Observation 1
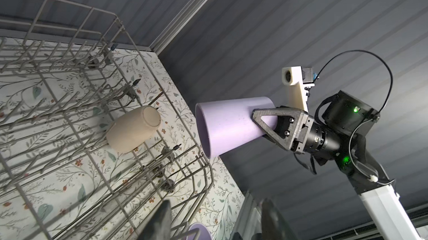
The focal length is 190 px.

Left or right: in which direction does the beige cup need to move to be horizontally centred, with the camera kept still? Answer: right
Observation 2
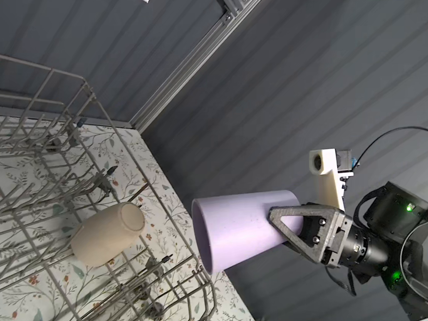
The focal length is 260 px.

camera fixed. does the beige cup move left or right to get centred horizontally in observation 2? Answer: right
